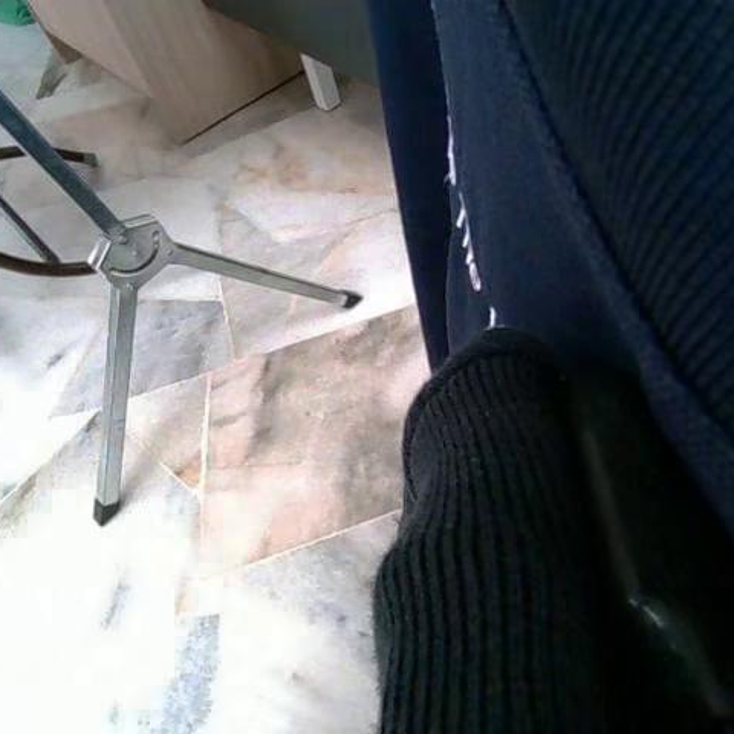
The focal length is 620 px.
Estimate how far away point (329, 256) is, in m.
1.03
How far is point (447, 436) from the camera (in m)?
0.07
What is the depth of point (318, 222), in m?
1.08
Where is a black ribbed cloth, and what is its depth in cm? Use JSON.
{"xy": [471, 439], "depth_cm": 6.6}
